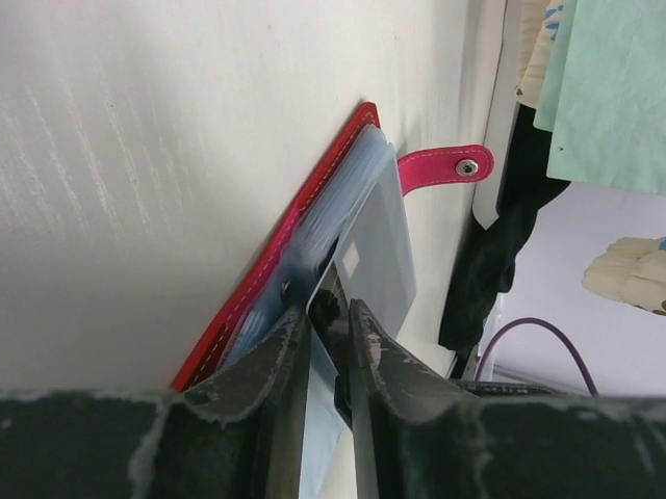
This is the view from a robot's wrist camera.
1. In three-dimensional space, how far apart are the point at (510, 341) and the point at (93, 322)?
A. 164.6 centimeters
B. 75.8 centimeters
B
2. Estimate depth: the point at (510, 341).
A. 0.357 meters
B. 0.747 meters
B
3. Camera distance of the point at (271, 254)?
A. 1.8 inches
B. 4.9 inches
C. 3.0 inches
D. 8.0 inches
B
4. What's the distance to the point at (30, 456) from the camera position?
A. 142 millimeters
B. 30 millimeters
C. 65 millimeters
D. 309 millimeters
B
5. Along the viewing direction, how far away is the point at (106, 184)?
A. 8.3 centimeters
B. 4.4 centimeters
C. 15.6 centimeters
A
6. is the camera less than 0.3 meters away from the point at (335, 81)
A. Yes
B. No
A
